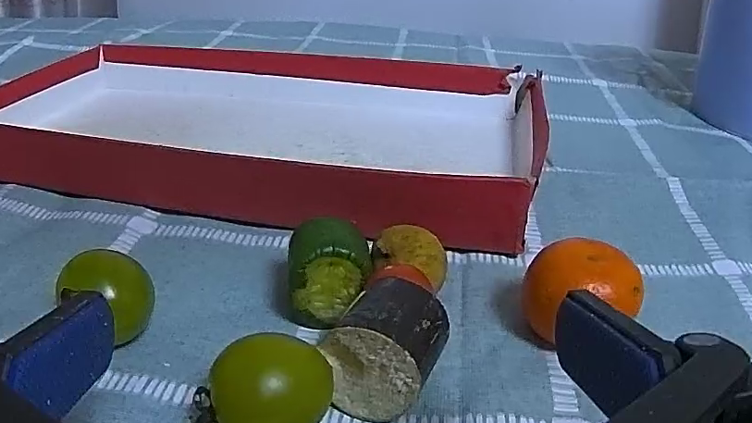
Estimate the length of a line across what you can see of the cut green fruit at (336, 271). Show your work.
Actual size ≈ 2.9 cm
Edge pixels: (288, 271), (370, 271)
Size in the image = 370 − 288 = 82 px
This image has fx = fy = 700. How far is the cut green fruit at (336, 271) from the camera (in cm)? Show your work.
Distance from the camera = focal length × actual size / size in the image = 700 × 2.9 / 82 = 24.8 cm
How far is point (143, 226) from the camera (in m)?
0.303
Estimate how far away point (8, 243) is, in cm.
28.1
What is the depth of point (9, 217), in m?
0.304
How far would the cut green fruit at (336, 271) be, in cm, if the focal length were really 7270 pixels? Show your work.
Distance from the camera = focal length × actual size / size in the image = 7270 × 2.9 / 82 = 257.1 cm
